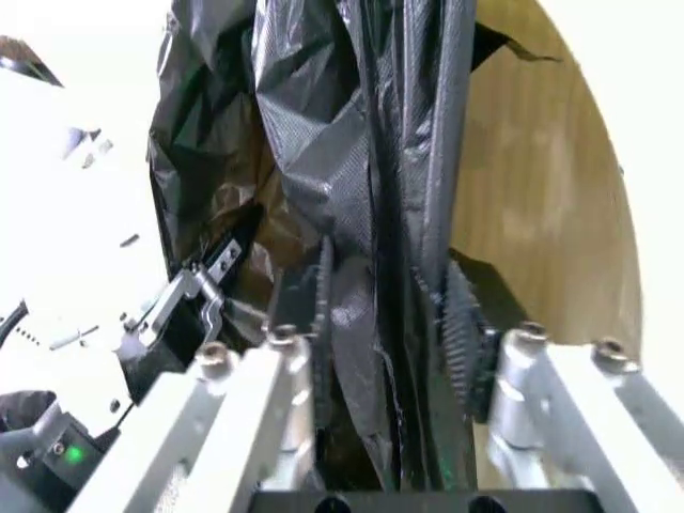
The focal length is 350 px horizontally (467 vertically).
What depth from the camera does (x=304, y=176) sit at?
0.388 ft

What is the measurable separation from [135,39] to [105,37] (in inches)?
2.07

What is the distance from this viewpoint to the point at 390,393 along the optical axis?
0.384 ft

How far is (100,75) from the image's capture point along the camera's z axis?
565 millimetres

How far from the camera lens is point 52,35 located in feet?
1.76

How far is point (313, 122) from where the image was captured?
0.386 ft

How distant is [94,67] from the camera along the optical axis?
55.8cm

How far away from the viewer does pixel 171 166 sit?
0.23 metres

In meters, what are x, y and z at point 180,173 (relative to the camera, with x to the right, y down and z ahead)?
(-0.108, -0.044, 0.240)

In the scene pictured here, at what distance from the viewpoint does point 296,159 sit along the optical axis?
0.12 meters

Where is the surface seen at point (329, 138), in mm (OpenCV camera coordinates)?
(-2, -30, 116)

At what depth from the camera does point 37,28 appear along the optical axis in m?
0.53

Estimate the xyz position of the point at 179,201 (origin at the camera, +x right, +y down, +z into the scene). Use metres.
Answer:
(-0.112, -0.031, 0.247)
